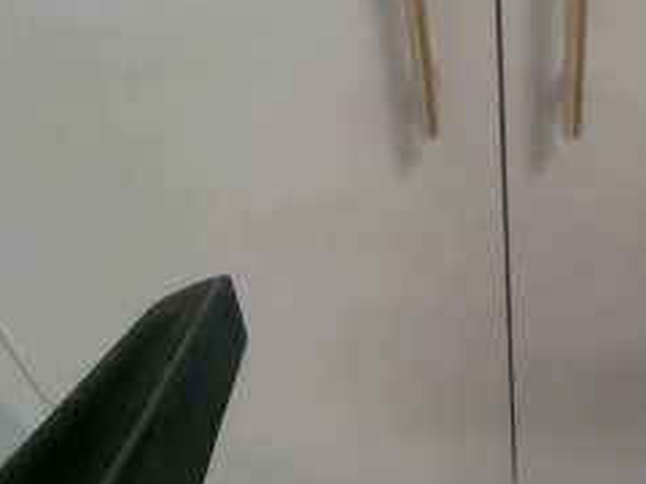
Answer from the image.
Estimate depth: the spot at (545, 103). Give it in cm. 50.0 centimetres
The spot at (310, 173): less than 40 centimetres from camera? No
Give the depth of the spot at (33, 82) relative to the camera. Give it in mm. 555 millimetres
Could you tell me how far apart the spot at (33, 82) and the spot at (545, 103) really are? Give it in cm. 29.2 centimetres
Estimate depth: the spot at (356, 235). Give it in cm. 59.4 centimetres
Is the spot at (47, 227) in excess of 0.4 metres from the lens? Yes
